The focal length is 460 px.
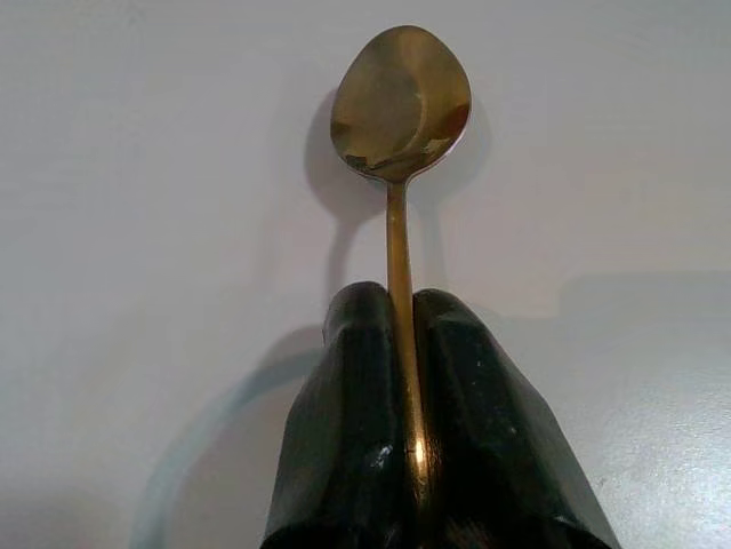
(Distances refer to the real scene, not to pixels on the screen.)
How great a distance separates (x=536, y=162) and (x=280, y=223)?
2.98 inches

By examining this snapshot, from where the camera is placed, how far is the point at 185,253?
0.129m

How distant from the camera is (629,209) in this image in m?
0.125

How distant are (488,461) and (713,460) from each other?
7.5 cm

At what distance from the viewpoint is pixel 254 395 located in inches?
4.46

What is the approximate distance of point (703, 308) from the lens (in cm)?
11.2

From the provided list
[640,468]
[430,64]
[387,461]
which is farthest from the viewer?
[430,64]

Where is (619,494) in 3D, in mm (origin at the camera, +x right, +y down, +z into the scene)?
(54, 48, 98)

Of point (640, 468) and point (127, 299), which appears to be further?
point (127, 299)

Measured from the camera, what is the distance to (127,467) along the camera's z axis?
0.107 metres

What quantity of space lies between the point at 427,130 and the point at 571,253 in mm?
50

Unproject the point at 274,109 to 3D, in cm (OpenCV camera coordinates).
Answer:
(-2.9, -5.1, 14.8)

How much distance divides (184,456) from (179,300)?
40 mm

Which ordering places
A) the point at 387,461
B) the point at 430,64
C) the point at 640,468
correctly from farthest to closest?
the point at 430,64 > the point at 640,468 > the point at 387,461

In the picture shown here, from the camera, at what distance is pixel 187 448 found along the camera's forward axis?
108mm

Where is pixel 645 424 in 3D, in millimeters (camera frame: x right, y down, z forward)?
(63, 35, 103)

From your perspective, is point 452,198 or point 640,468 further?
point 452,198

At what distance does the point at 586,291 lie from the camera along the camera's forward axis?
11.7 centimetres

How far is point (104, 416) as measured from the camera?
0.112m

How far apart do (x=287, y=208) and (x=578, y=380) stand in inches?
3.49

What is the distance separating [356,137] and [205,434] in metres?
0.083

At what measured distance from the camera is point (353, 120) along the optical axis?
12.5cm
